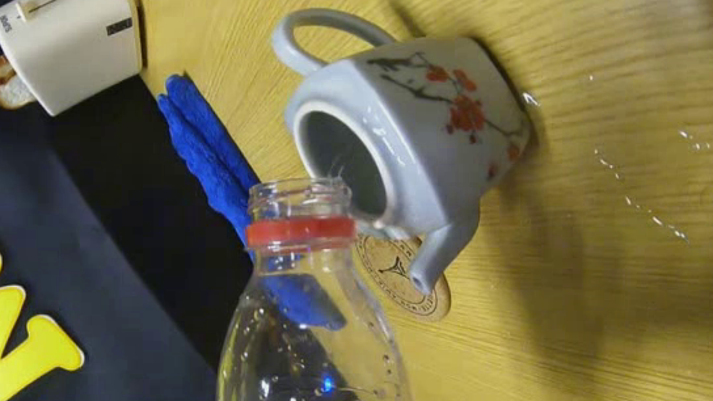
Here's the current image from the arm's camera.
Report the depth value at pixel x=482, y=248.
18.5 centimeters
Between the open teapot at x=404, y=135 and pixel x=482, y=248, what's the distance?
11.4 centimeters
Give me the difference in range between pixel x=515, y=316 and pixel x=410, y=143, the first being farther.
9.8 centimeters
Camera distance of the open teapot at x=404, y=135?
9.0 centimeters
Between pixel x=454, y=88 and pixel x=578, y=197, what's the distance?
6.2 centimeters
Camera-to-pixel x=652, y=243 range?
10.8 centimeters
Find the distance between pixel x=652, y=243 and pixel x=515, y=316.
9.7 centimeters
